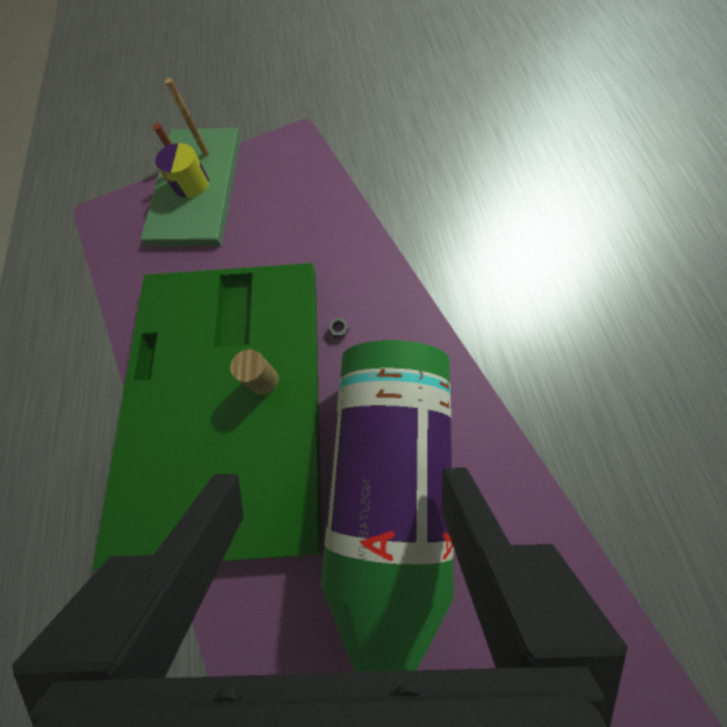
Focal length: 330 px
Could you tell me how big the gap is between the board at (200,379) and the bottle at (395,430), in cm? 1
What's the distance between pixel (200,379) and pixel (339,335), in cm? 9
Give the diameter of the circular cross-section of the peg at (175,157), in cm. 3
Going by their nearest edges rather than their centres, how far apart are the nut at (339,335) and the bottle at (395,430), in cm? 3
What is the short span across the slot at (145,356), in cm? 1
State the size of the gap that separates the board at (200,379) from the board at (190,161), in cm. 3
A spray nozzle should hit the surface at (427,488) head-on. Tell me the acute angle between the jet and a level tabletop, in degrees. 61
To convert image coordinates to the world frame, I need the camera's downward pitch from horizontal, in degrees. 71
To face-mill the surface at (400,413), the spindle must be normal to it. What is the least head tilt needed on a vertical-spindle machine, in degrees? 3
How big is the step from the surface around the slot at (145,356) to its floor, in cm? 1
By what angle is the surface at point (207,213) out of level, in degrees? 0
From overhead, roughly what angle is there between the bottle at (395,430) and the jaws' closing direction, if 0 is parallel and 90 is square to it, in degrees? 85
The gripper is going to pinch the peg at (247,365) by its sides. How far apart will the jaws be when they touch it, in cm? 2
